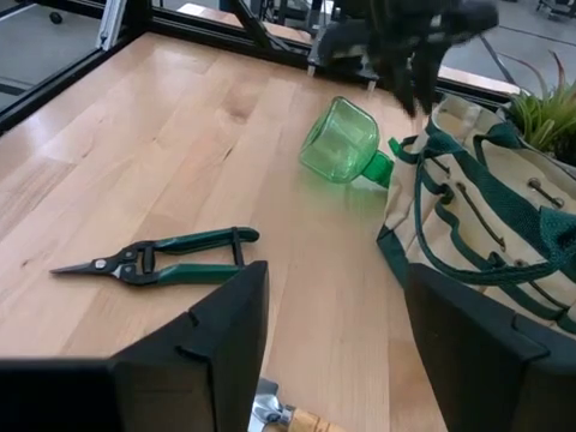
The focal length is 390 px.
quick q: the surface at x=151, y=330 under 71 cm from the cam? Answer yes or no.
Yes
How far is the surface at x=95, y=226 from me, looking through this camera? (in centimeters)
35.3 cm
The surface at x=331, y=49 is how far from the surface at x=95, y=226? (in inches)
11.2 in
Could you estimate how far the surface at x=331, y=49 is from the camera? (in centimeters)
39.9 cm
